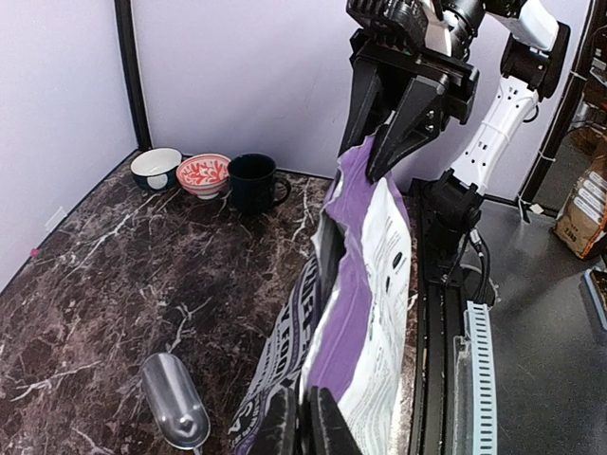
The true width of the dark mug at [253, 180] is 9 cm.
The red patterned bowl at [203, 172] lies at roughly 66 cm from the camera.
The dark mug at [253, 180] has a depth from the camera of 55 cm.
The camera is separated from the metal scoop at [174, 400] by 31 cm.
